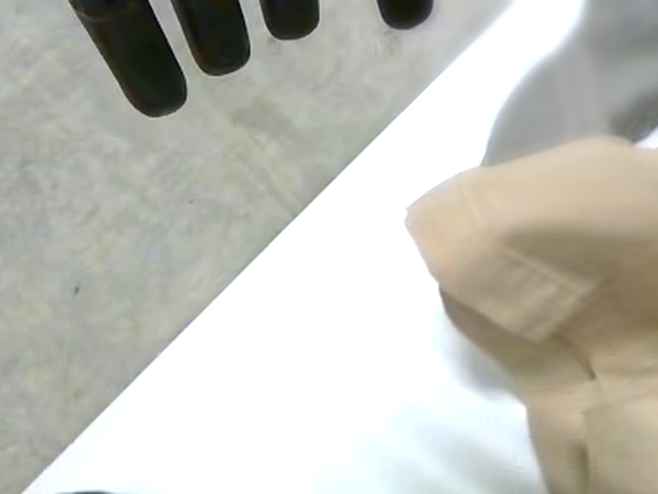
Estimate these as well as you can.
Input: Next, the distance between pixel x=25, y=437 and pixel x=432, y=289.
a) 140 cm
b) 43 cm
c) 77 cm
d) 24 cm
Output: b
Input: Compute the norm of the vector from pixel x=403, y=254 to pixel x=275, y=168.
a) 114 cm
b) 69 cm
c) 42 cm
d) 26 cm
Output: d
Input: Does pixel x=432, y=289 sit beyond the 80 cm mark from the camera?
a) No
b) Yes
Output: a
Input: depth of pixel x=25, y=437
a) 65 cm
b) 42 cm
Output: a
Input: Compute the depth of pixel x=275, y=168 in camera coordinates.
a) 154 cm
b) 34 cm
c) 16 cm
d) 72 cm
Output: d
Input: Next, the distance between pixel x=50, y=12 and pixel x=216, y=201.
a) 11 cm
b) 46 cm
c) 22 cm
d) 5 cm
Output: c
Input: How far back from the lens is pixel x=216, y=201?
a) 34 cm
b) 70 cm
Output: b
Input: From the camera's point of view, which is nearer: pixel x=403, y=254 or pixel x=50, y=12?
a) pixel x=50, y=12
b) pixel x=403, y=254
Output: b
